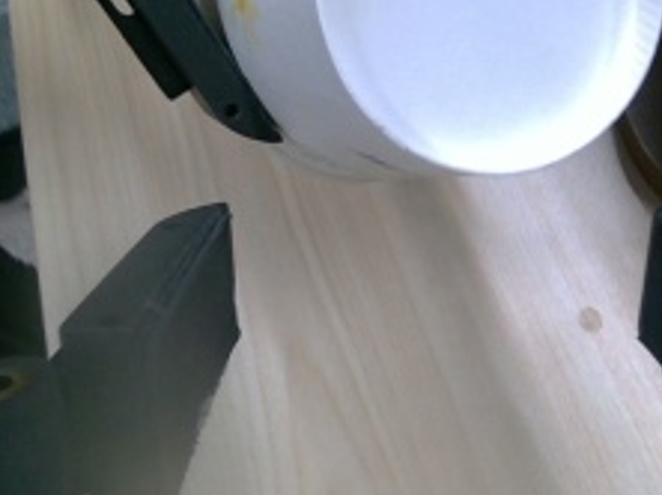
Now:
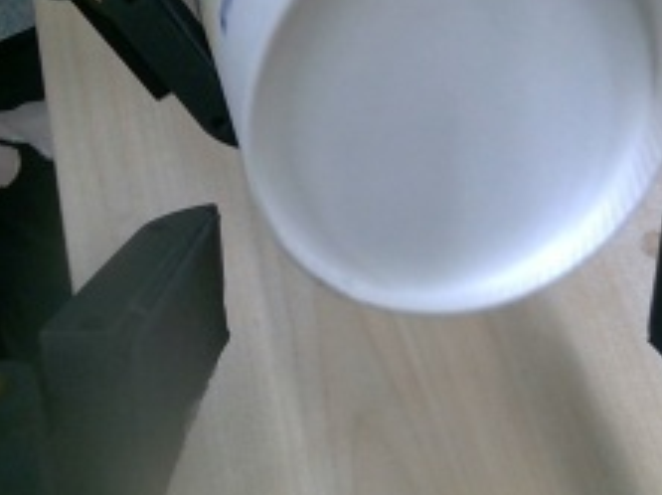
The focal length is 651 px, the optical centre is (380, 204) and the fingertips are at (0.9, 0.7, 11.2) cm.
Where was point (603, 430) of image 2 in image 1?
[556, 492]
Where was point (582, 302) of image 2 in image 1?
[530, 374]
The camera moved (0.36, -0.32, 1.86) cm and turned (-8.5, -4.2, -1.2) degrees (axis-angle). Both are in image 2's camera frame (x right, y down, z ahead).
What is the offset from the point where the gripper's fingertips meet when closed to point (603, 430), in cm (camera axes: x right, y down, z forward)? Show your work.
Same point in image 1: (556, 492)
Lens distortion: small
Corrected for the turn = (556, 492) rotated by (8.5, 4.2, 1.2) degrees = (593, 392)
Shift in y = 392 − 430 = -38 px
Pixels from centre = 392 − 204 = 188 px
Depth = (focal length × move down − pixels from centre × move ahead) ÷ shift = (651 × (-0.32) − 188 × 1.86) ÷ (-38) = (-208.32 − 349.68) ÷ (-38) = -558 ÷ (-38) = 14.7 cm
Right of the camera = (x − centre x) × depth ÷ focal length = (603 − 380) × 14.7 ÷ 651 = 5.0 cm
Down from the camera = (y − centre y) × depth ÷ focal length = (430 − 204) × 14.7 ÷ 651 = 5.1 cm
From the fingertips = (right, down, depth) − fingertips = (5.0, 5.1, 14.7) − (0.9, 0.7, 11.2) = (4.1, 4.4, 3.5) cm
Between the fingers? no
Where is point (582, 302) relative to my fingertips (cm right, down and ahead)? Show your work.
Same point in image 1: (530, 374)
Lens distortion: small
Corrected for the turn = (530, 374) rotated by (8.5, 4.2, 1.2) degrees = (574, 280)
Shift in y = 280 − 302 = -22 px
Pixels from centre = 280 − 204 = 76 px
Depth = (focal length × move down − pixels from centre × move ahead) ÷ shift = (651 × (-0.32) − 76 × 1.86) ÷ (-22) = (-208.32 − 141.36) ÷ (-22) = -349.68 ÷ (-22) = 15.9 cm
Right of the camera = (x − centre x) × depth ÷ focal length = (582 − 380) × 15.9 ÷ 651 = 4.9 cm
Down from the camera = (y − centre y) × depth ÷ focal length = (302 − 204) × 15.9 ÷ 651 = 2.4 cm
From the fingertips = (right, down, depth) − fingertips = (4.9, 2.4, 15.9) − (0.9, 0.7, 11.2) = (4.0, 1.7, 4.7) cm
Between the fingers? no
